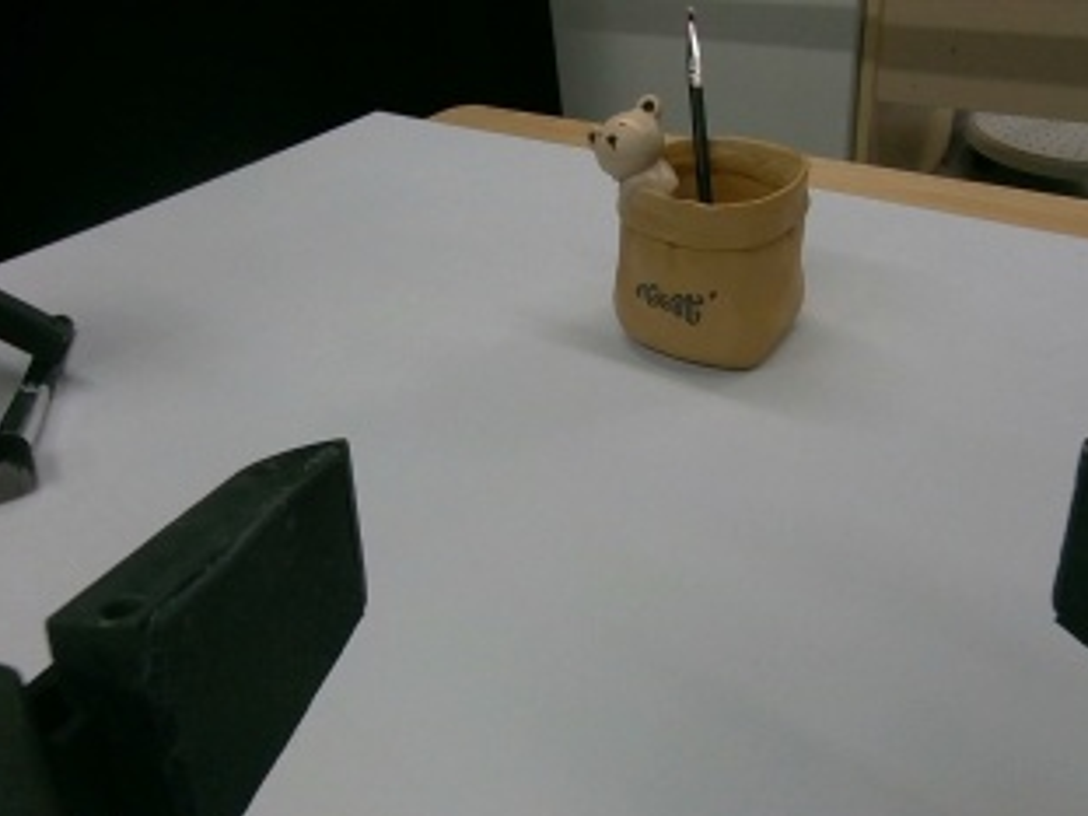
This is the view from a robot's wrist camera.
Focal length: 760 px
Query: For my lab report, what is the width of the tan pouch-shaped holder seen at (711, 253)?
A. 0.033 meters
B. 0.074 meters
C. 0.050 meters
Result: B
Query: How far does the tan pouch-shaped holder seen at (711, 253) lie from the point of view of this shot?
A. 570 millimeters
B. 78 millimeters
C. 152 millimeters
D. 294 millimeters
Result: D
